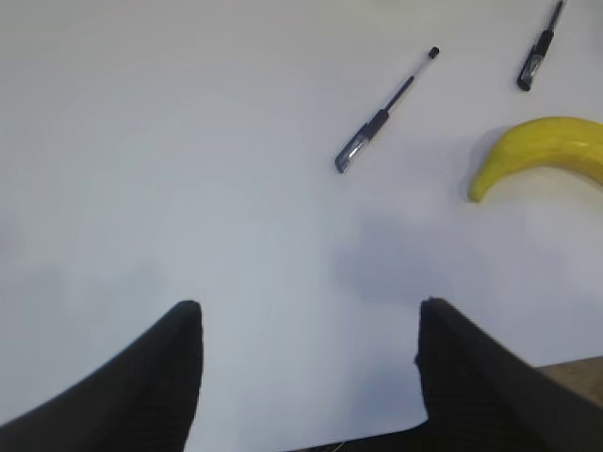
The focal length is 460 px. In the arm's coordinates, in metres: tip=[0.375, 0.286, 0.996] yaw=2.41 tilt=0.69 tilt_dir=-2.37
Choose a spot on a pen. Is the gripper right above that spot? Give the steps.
Pen: pixel (387, 109)
Where the gripper would land: (287, 352)
Offset right in the image: about 0.082 m
Offset up in the image: about 0.201 m
Image right, in the arm's axes = (cos(yaw), sin(yaw)) = (cos(2.41), sin(2.41)) = (-0.744, 0.668)
Image up, in the arm's axes = (-sin(yaw), cos(yaw)) = (-0.668, -0.744)
Move = offset right * image right + offset up * image up = 0.082 * (-0.744, 0.668) + 0.201 * (-0.668, -0.744) = (-0.195, -0.095) m
Goal = tip + move = (0.375, 0.286) + (-0.195, -0.095) = (0.180, 0.191) m
Distance to move = sqrt((-0.195)^2 + (-0.095)^2) = 0.217 m
Lined up (within 0.02 m)? 0.217 >= 0.02, so no
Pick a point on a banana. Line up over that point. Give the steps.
Banana: pixel (541, 154)
Where the gripper would land: (287, 352)
Offset right in the image: about 0.194 m
Offset up in the image: about 0.150 m
Image right, in the arm's axes = (cos(yaw), sin(yaw)) = (cos(2.41), sin(2.41)) = (-0.744, 0.668)
Image up, in the arm's axes = (-sin(yaw), cos(yaw)) = (-0.668, -0.744)
Move = offset right * image right + offset up * image up = 0.194 * (-0.744, 0.668) + 0.150 * (-0.668, -0.744) = (-0.245, 0.018) m
Goal = tip + move = (0.375, 0.286) + (-0.245, 0.018) = (0.130, 0.304) m
Distance to move = sqrt((-0.245)^2 + 0.018^2) = 0.246 m
Already lined up (within 0.02 m)? 0.246 >= 0.02, so no
